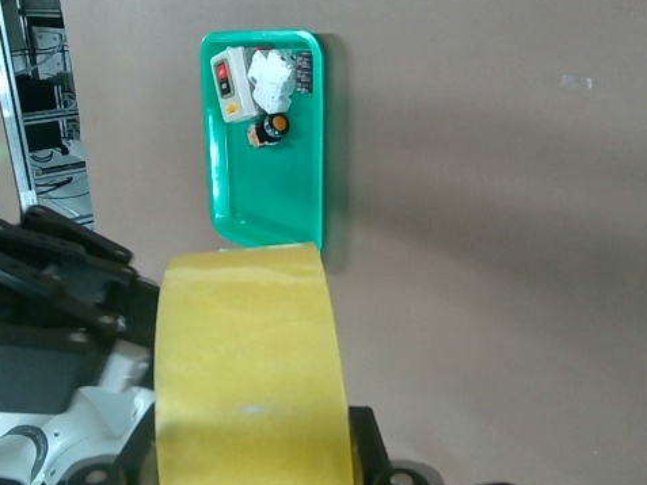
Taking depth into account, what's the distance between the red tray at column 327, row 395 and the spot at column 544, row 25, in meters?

This photo doesn't show any red tray.

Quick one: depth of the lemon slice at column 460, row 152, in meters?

No lemon slice in view, so I can't say.

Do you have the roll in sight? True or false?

true

